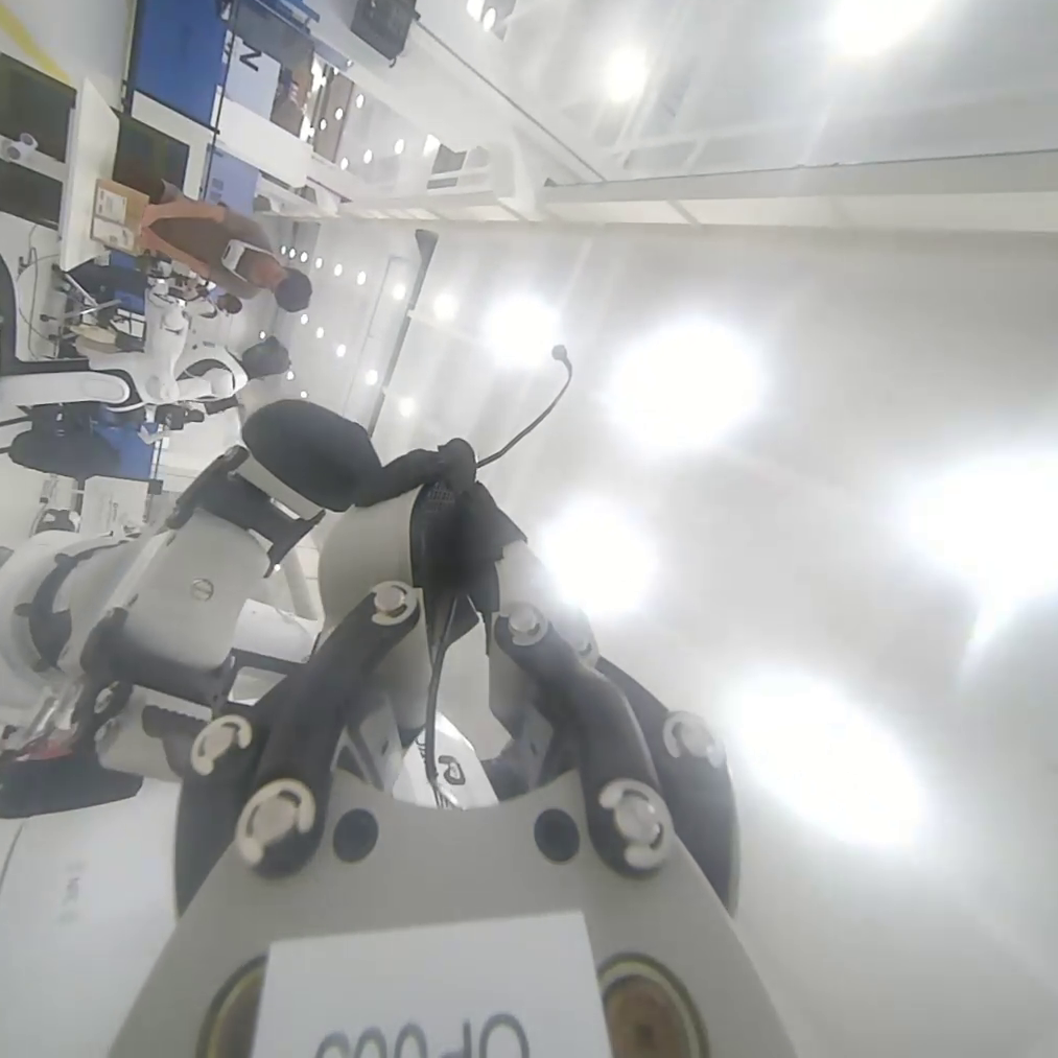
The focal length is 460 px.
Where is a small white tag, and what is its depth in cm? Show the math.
Location: (514, 987)
Edges: (265, 985), (597, 985)
Apparent size = 597 - 265 = 332 px
True size ≈ 3.5 cm
Depth = focal length × true size / apparent size = 460 × 3.5 / 332 = 4.8 cm
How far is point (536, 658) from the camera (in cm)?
8.6
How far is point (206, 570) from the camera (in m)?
0.179
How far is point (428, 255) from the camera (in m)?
6.404
